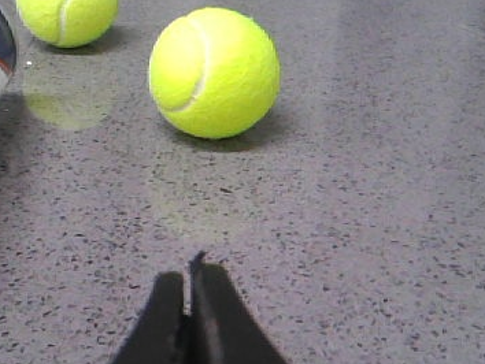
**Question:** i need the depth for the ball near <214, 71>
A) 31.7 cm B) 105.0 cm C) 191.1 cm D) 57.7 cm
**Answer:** A) 31.7 cm

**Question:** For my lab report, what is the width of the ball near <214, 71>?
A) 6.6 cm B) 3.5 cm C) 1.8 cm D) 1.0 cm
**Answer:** A) 6.6 cm

